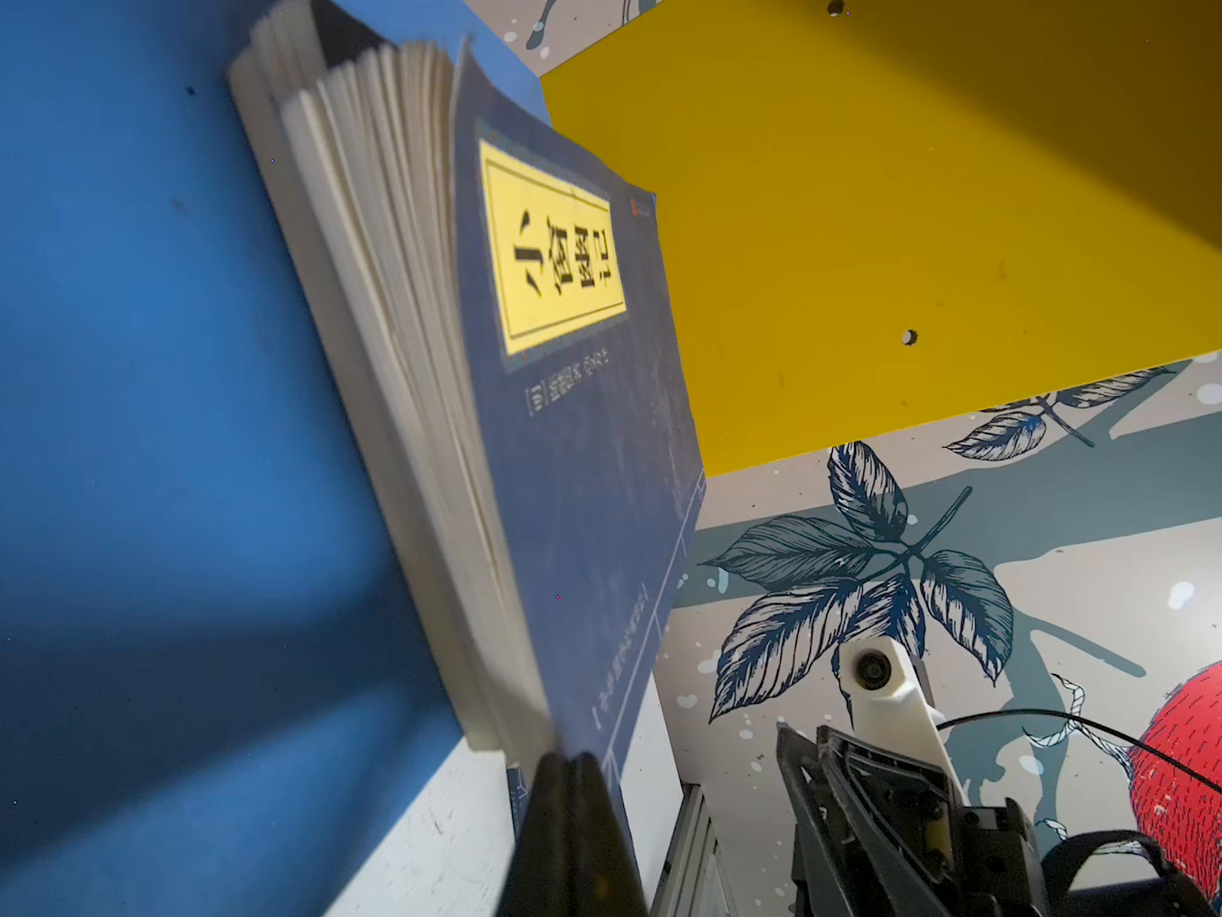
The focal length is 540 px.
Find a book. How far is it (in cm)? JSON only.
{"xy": [479, 258], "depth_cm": 8.9}
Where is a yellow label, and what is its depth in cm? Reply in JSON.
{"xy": [548, 218], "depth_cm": 11.9}
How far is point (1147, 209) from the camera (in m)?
0.20
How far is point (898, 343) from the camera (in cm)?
23.5
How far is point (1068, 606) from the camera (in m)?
0.52
